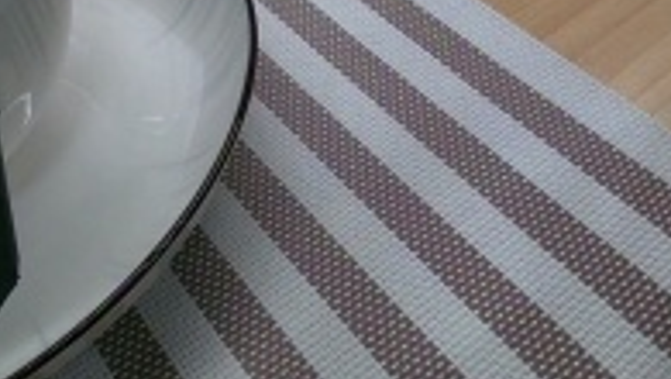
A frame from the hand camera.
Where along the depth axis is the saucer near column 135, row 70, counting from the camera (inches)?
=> 8.0 inches.
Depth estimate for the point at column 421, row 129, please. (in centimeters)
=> Estimated at 19.1 centimeters.
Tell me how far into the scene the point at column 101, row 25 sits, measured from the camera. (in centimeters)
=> About 21.4 centimeters.
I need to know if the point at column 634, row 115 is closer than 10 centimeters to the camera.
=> No.
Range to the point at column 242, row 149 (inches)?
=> 7.6 inches from the camera.
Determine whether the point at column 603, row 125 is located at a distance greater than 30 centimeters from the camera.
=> No.
